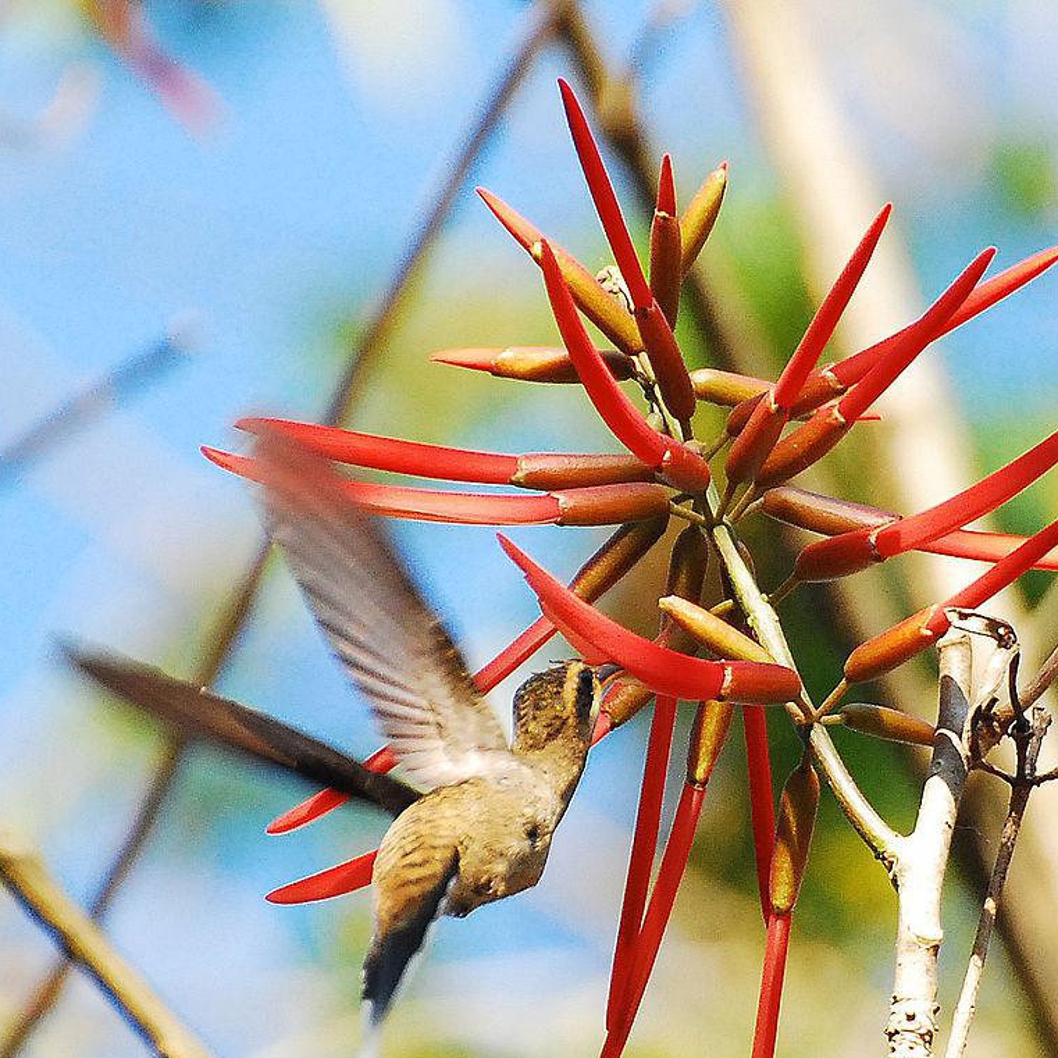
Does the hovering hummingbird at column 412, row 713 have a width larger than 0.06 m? yes
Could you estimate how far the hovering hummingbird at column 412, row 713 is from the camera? From where the picture was taken, the hovering hummingbird at column 412, row 713 is about 0.428 m away.
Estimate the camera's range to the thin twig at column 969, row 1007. The range from the camera to the thin twig at column 969, row 1007 is 0.321 m.
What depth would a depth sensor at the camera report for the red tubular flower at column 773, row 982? By my estimate, the red tubular flower at column 773, row 982 is 0.345 m from the camera.
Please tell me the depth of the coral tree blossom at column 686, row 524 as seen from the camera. From the viewpoint of this photo, the coral tree blossom at column 686, row 524 is 0.380 m away.
